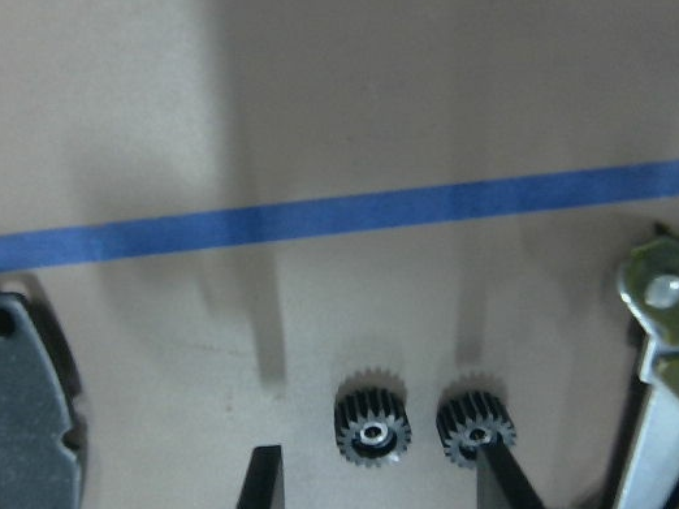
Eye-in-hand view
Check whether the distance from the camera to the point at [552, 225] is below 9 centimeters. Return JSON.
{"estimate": false}
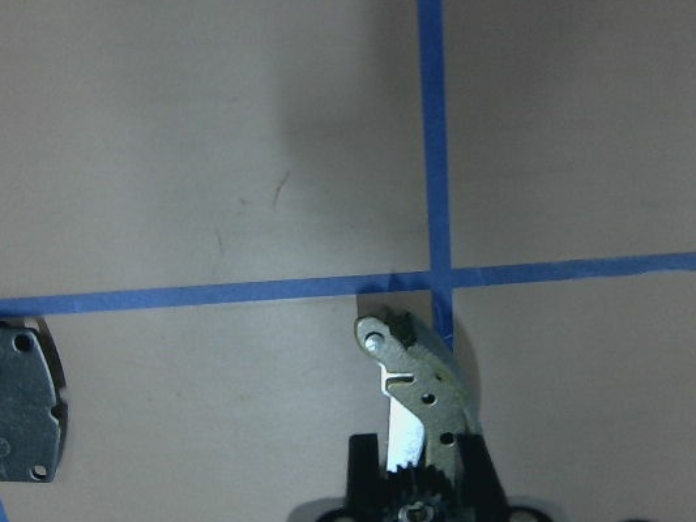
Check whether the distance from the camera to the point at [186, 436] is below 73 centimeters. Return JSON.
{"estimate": true}
